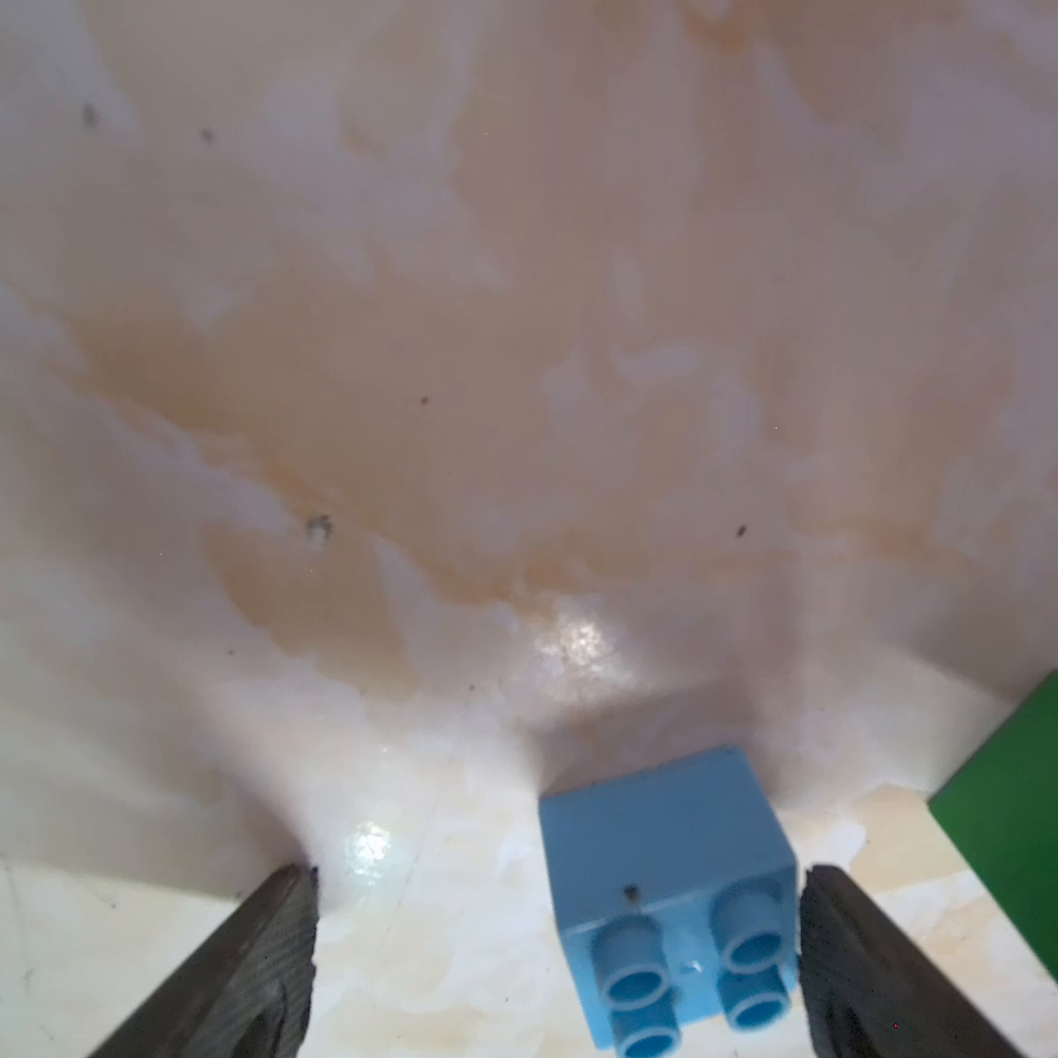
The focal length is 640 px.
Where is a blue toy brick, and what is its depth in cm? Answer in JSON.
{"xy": [666, 846], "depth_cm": 8.4}
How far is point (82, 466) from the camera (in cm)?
6.1
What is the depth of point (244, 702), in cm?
7.7
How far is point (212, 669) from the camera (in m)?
0.074
